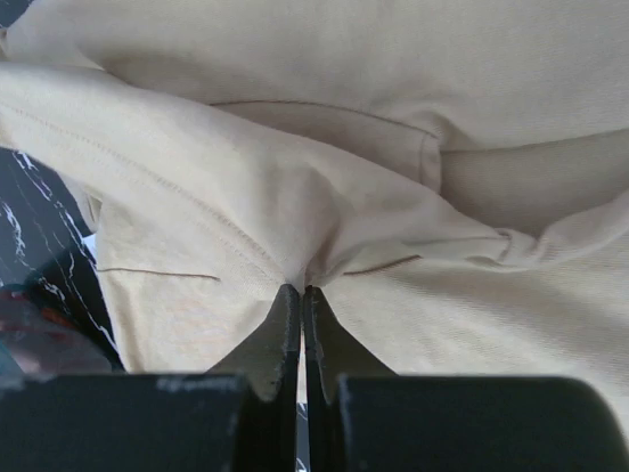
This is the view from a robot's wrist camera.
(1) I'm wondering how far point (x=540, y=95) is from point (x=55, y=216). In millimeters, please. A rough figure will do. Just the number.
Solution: 324
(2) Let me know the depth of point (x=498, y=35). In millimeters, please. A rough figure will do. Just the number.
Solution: 119
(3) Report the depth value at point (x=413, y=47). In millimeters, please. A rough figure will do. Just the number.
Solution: 132
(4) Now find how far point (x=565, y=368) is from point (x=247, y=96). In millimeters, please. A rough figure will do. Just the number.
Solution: 145
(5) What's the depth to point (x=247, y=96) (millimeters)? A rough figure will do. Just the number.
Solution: 171
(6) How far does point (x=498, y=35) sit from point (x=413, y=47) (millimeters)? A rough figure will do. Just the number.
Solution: 24
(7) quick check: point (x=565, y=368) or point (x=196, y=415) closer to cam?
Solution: point (x=196, y=415)
